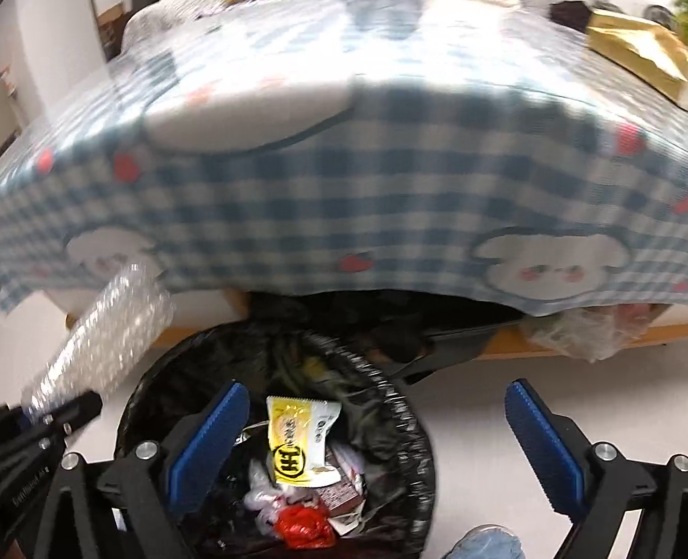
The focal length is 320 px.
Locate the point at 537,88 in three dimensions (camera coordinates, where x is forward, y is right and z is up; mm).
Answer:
(104, 82, 87)

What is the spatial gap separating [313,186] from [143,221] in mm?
116

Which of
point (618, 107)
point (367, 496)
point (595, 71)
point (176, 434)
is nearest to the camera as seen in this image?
point (176, 434)

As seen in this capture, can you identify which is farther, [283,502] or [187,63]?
[283,502]

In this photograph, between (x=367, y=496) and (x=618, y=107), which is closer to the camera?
(x=618, y=107)

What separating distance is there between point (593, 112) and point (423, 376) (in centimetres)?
38.5

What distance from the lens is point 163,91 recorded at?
128 millimetres

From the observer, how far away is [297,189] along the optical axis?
15.3 centimetres

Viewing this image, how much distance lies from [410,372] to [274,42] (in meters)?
0.367

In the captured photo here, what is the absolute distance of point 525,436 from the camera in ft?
0.273

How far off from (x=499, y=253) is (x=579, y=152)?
8.6 centimetres

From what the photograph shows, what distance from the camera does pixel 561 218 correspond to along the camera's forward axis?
14.6 centimetres

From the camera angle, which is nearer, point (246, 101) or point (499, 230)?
point (246, 101)

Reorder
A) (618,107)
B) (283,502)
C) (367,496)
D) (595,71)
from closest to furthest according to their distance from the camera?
1. (618,107)
2. (595,71)
3. (367,496)
4. (283,502)

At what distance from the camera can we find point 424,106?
112 mm

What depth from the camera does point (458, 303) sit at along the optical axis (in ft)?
1.032

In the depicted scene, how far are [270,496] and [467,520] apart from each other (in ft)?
0.957

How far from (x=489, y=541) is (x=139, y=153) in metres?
0.545

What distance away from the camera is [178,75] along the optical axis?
0.477ft

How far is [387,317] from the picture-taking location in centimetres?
32.7

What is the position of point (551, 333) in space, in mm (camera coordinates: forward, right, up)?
(302, 233, -59)

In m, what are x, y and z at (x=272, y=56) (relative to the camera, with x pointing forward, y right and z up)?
(0.135, -0.041, 0.116)

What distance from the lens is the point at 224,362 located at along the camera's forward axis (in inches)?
11.46
